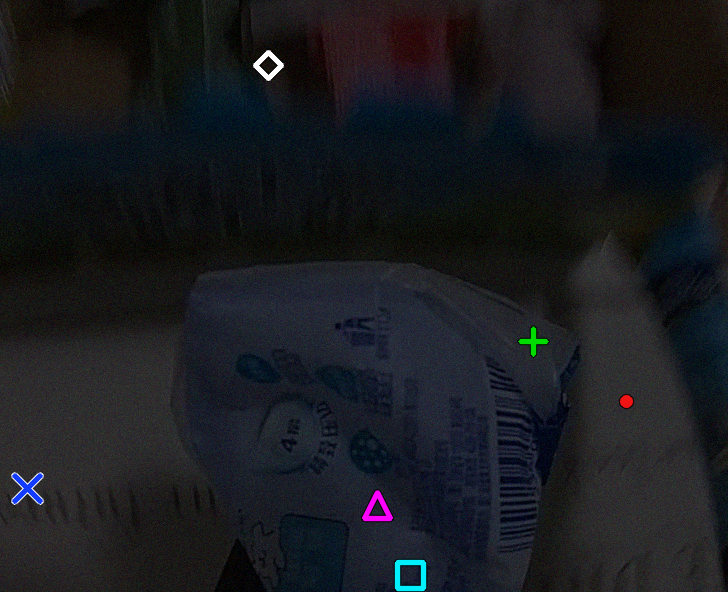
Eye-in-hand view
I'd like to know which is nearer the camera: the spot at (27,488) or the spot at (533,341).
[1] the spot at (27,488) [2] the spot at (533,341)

[2] the spot at (533,341)

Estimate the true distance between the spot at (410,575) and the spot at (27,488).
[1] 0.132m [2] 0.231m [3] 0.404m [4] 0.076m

[2] 0.231m

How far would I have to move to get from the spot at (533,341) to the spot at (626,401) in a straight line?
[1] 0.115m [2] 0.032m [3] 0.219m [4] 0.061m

[3] 0.219m

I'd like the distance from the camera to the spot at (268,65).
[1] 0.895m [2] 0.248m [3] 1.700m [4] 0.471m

[2] 0.248m

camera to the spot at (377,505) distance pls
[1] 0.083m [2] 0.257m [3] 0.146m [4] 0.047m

[1] 0.083m

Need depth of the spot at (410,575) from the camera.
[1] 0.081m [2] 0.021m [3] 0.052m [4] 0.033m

[1] 0.081m

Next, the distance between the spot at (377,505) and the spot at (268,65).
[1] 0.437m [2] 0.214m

[2] 0.214m

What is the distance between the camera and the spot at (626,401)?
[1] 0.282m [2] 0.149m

[1] 0.282m

